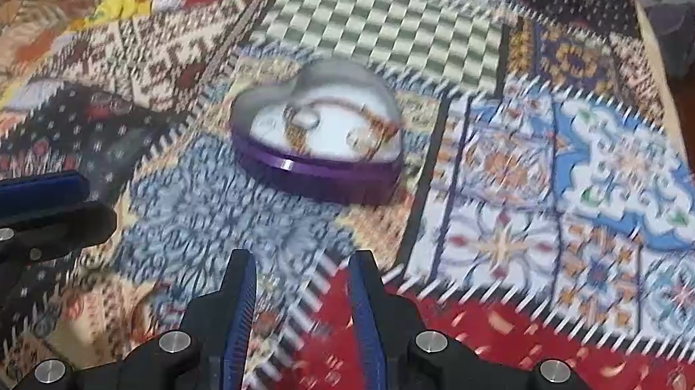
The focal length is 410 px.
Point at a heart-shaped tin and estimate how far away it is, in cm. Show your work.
Location: (322, 135)
Edge pixels: (229, 124), (401, 134)
Apparent size = √((401 - 229)² + (134 - 124)²) = 172 px
True size ≈ 9.6 cm
Depth = focal length · true size / apparent size = 410 · 9.6 / 172 = 22.9 cm
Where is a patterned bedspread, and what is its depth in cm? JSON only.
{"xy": [548, 222], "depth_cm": 20.0}
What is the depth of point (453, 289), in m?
0.181
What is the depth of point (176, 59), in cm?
35.1
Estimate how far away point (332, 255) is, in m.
0.196
